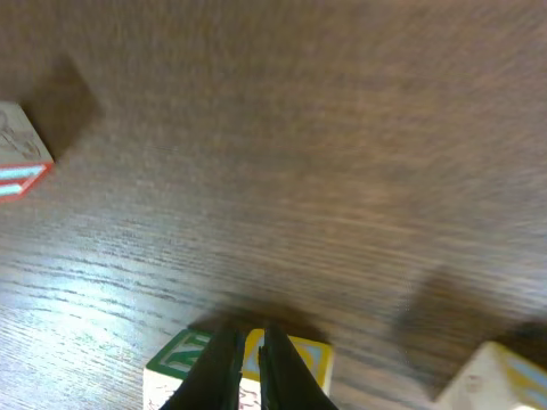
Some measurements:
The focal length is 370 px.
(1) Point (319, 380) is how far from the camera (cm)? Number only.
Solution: 12.1
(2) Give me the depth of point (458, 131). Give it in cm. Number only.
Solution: 11.3
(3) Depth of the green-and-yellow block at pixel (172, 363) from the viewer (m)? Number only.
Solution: 0.126
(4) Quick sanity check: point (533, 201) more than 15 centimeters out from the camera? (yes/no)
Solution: no
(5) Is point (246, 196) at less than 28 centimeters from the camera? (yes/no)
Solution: yes
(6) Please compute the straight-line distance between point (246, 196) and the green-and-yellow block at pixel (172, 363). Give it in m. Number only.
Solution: 0.064
